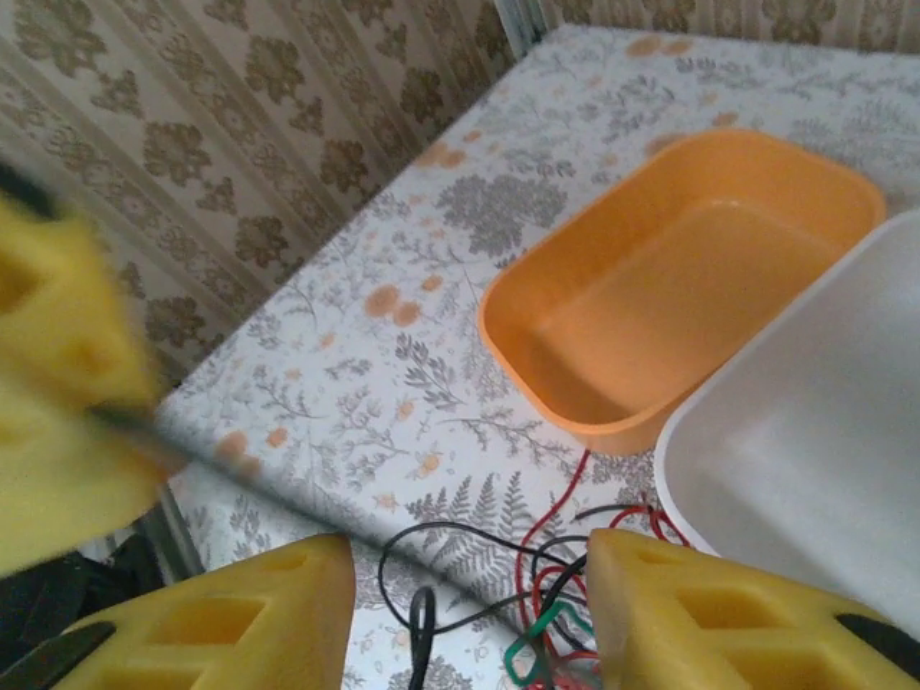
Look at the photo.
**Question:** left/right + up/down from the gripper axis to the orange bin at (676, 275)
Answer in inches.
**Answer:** It's 6.4 in right and 2.4 in down in the gripper's frame.

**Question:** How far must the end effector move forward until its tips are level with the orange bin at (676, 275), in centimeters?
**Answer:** 34.0 cm forward.

